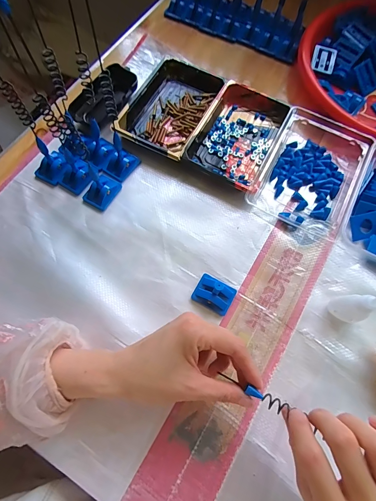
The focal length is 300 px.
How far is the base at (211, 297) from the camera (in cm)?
34.3
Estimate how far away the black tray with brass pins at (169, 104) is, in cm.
43.2
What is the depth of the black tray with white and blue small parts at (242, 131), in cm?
42.0
